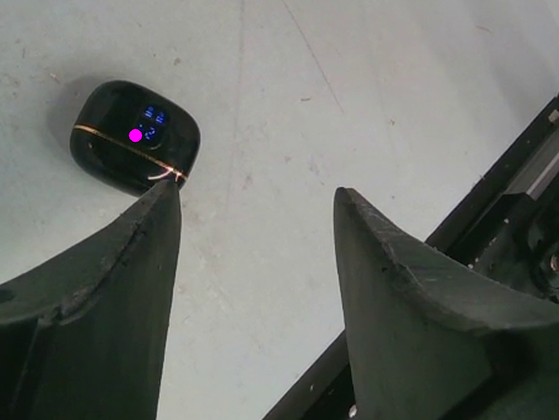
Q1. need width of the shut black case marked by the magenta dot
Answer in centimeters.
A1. 5.2

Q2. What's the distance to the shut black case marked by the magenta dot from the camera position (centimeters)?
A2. 22.3

